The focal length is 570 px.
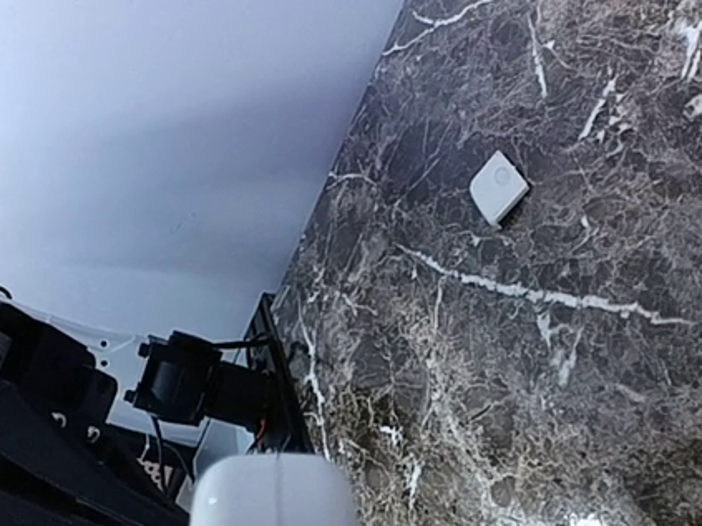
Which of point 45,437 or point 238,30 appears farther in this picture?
point 238,30

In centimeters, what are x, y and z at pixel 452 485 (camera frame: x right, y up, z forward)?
(5.7, -11.9, 29.0)

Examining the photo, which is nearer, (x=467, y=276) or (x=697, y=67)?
(x=697, y=67)

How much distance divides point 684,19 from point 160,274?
66.5 cm

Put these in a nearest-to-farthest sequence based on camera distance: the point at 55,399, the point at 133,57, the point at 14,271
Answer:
1. the point at 55,399
2. the point at 133,57
3. the point at 14,271

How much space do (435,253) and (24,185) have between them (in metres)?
0.54

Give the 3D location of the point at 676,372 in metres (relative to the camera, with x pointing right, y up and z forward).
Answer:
(0.127, -0.039, 0.195)

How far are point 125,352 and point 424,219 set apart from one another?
297mm

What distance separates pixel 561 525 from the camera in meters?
0.21

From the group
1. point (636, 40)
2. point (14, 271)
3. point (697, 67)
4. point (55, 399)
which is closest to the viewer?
point (55, 399)

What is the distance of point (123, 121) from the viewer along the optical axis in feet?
2.11

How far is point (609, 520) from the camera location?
0.19 m

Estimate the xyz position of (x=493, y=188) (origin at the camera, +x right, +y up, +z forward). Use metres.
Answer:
(0.090, 0.047, 0.348)

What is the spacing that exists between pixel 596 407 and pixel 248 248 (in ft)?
1.89

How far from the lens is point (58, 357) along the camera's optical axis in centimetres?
19.3

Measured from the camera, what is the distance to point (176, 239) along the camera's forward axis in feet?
2.35

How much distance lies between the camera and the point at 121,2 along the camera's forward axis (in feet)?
1.95

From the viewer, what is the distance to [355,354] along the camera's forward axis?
1.499 ft

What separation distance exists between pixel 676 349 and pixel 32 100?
0.70 m

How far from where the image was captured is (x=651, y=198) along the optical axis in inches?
9.25

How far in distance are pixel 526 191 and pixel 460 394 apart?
123 millimetres

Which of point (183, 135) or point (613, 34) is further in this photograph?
point (183, 135)

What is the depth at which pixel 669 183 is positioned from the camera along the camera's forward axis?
0.23 m
